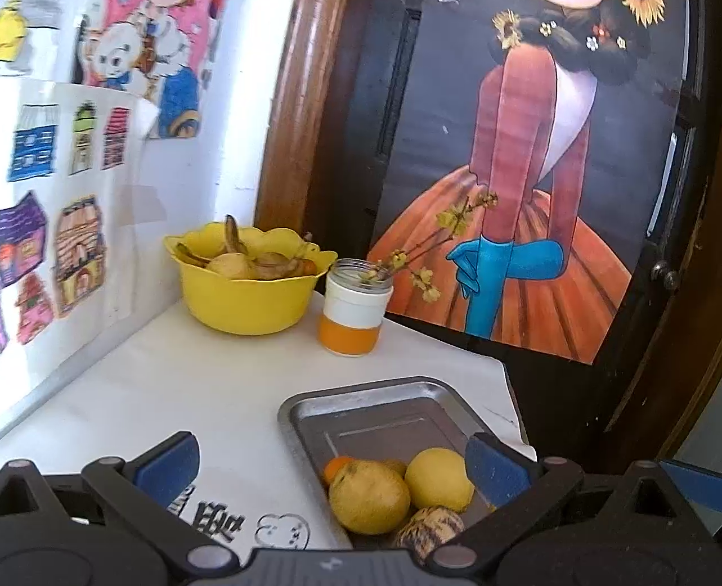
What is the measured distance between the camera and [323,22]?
0.50 m

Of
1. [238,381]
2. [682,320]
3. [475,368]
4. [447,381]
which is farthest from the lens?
[682,320]

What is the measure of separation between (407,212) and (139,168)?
1.731ft

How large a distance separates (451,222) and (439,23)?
0.52 metres

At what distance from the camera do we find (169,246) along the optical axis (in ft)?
1.55

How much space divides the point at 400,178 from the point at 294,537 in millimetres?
669

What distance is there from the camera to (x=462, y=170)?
76.7cm

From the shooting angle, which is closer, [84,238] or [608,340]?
[84,238]

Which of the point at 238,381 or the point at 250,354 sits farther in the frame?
the point at 250,354

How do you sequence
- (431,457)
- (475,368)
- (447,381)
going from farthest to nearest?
(475,368)
(447,381)
(431,457)

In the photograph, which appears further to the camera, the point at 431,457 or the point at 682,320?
the point at 682,320

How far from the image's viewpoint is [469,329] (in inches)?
34.59

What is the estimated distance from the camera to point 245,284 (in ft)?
1.41

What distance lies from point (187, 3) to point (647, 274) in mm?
988

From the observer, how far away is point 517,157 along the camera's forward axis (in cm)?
74.6

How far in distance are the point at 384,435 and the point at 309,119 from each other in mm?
433

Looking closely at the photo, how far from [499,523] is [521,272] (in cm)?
82.4

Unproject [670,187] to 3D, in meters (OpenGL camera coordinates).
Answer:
(0.692, 0.254, -0.721)

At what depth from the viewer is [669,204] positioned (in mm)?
734

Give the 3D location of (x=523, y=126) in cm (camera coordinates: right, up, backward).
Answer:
(31.6, 32.8, -72.2)

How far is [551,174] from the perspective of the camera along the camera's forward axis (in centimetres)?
74.8

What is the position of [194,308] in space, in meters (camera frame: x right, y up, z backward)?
(-0.200, -0.016, -0.475)

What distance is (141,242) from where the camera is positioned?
433mm
